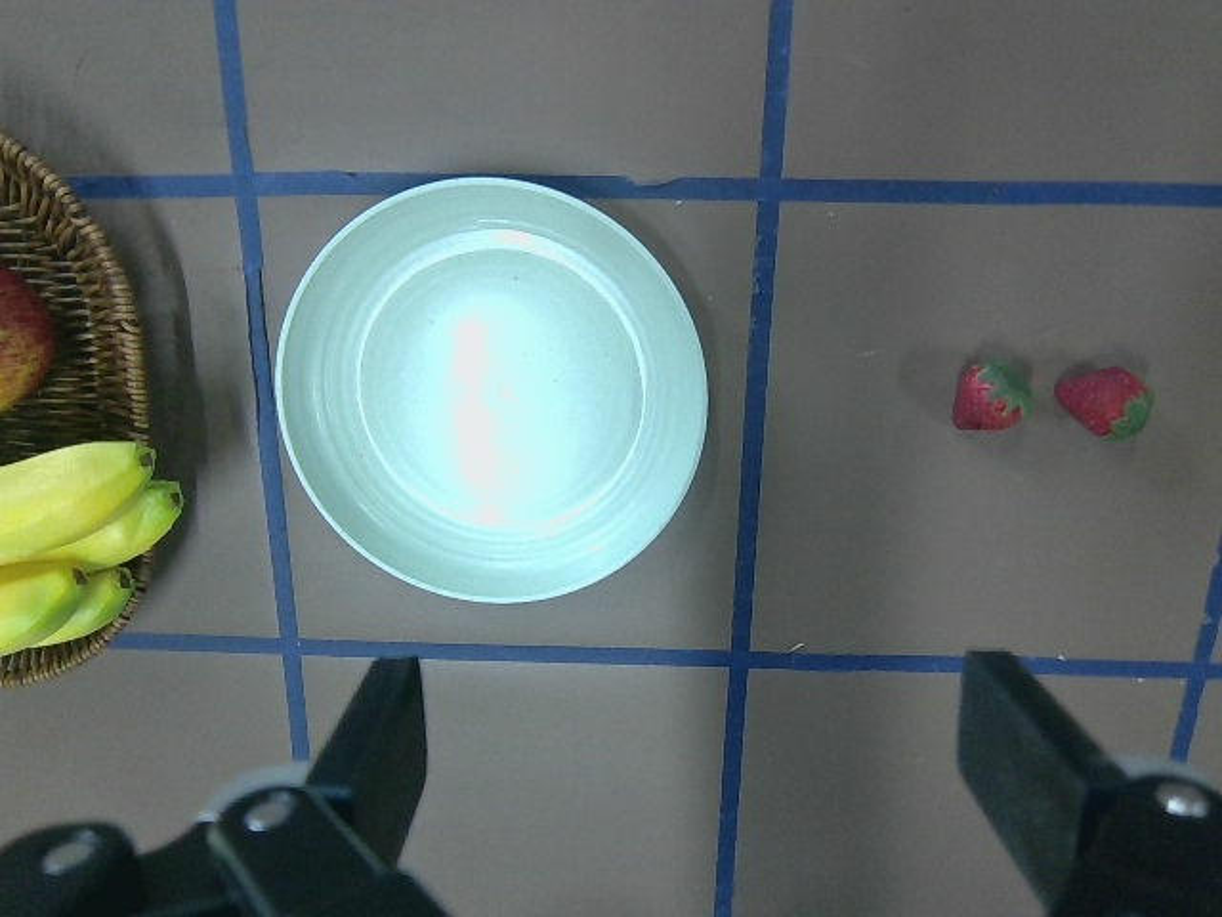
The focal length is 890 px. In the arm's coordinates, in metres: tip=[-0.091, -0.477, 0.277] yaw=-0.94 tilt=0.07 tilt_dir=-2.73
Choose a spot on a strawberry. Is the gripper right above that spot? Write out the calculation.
Strawberry: pixel (1110, 400)
Spot straight below the gripper: (672, 385)
Offset right in the picture ~ 0.192 m
Offset up in the picture ~ -0.005 m
Picture right, in the arm's axes = (cos(yaw), sin(yaw)) = (cos(-0.94), sin(-0.94)) = (0.590, -0.808)
Picture up, in the arm's axes = (-sin(yaw), cos(yaw)) = (0.808, 0.590)
Move = offset right * picture right + offset up * picture up = 0.192 * (0.590, -0.808) + (-0.005) * (0.808, 0.590) = (0.109, -0.158) m
Target = tip + move = (-0.091, -0.477) + (0.109, -0.158) = (0.018, -0.635) m
Length of the move = sqrt(0.109**2 + (-0.158)**2) = 0.192 m
Lined up (within 0.02 m)? 0.192 >= 0.02, so no
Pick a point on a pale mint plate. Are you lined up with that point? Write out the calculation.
Pale mint plate: pixel (493, 390)
Spot straight below the gripper: (672, 385)
Offset right in the picture ~ -0.085 m
Offset up in the picture ~ -0.004 m
Picture right, in the arm's axes = (cos(yaw), sin(yaw)) = (cos(-0.94), sin(-0.94)) = (0.590, -0.808)
Picture up, in the arm's axes = (-sin(yaw), cos(yaw)) = (0.808, 0.590)
Move = offset right * picture right + offset up * picture up = -0.085 * (0.590, -0.808) + (-0.004) * (0.808, 0.590) = (-0.053, 0.066) m
Target = tip + move = (-0.091, -0.477) + (-0.053, 0.066) = (-0.144, -0.411) m
Length of the move = sqrt((-0.053)**2 + 0.066**2) = 0.085 m
Lined up (within 0.02 m)? 0.085 >= 0.02, so no
